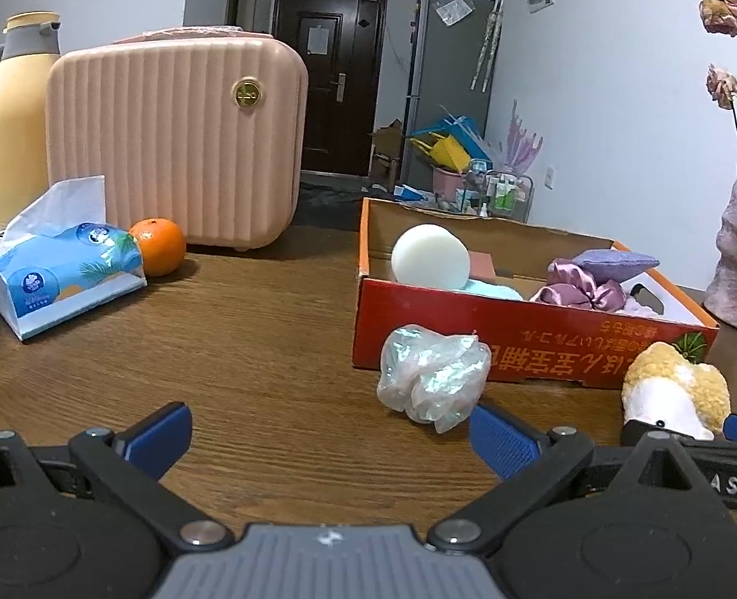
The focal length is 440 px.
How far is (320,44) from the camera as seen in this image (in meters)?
4.08

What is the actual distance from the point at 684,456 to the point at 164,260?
417mm

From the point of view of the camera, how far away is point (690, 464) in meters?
0.08

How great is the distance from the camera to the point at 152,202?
429 mm

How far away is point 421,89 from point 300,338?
2.83 metres

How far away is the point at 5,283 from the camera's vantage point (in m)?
0.24

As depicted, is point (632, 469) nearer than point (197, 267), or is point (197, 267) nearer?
point (632, 469)

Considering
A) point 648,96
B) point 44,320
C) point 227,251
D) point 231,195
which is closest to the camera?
point 44,320

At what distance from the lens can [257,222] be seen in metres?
0.45

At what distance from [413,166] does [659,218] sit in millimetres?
2116

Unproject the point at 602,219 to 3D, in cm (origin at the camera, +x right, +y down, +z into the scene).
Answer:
(81.3, -27.1, 133.8)

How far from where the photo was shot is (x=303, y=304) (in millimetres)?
392

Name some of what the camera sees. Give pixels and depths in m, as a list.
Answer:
- red cardboard box (509, 328): 0.295 m
- pink case (177, 142): 0.402 m
- yellow flask (21, 119): 0.383 m
- tissue pack (63, 270): 0.285 m
- white round sponge (430, 257): 0.339 m
- purple pouch (614, 263): 0.370 m

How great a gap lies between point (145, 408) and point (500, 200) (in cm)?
192.0

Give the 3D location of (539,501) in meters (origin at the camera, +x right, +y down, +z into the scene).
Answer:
(0.032, 0.037, 0.071)

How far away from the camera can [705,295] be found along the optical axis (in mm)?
605

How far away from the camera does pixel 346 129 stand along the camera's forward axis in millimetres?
4534

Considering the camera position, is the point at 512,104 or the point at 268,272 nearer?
the point at 268,272
